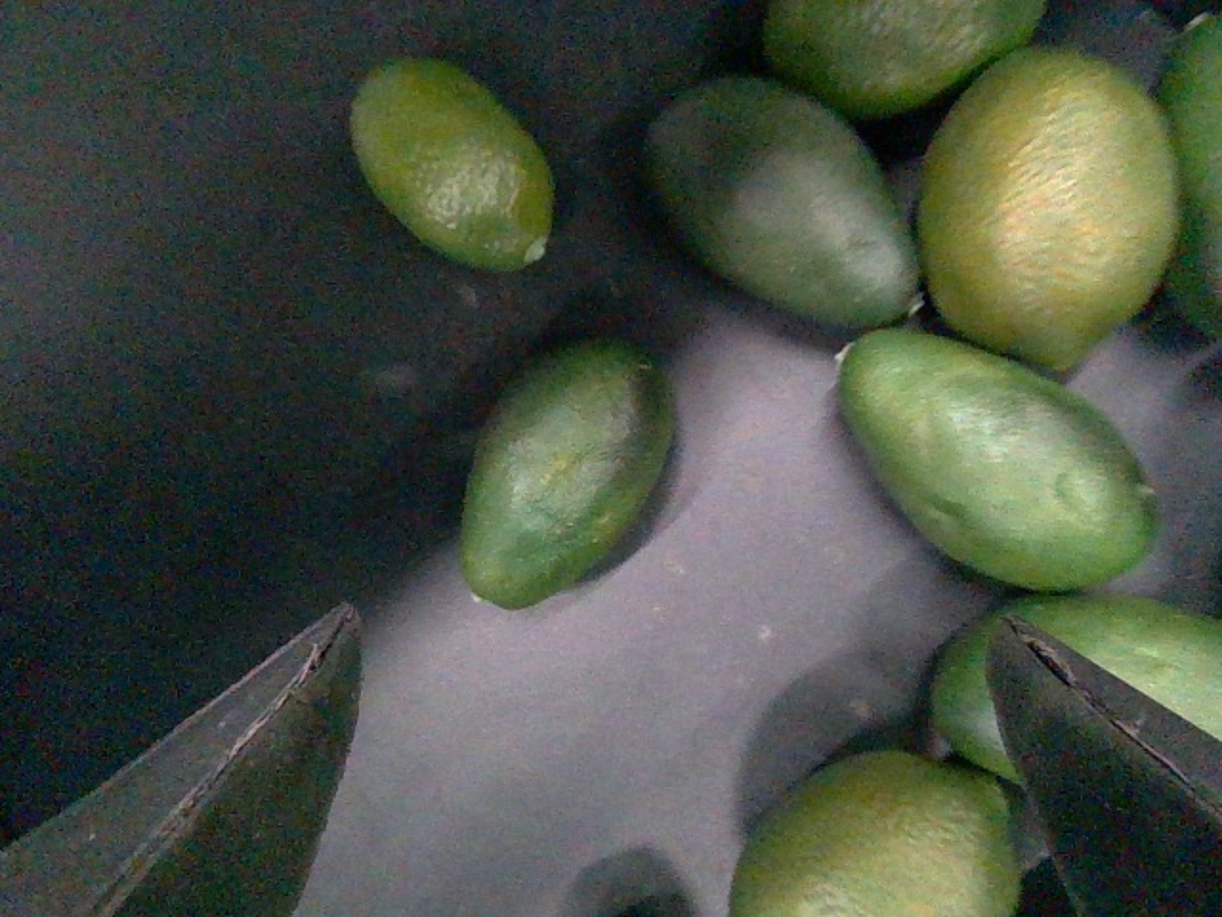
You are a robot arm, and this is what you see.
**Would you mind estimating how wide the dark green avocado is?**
about 0.057 m

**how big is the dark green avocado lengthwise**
about 0.092 m

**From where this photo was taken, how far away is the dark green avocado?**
about 0.225 m

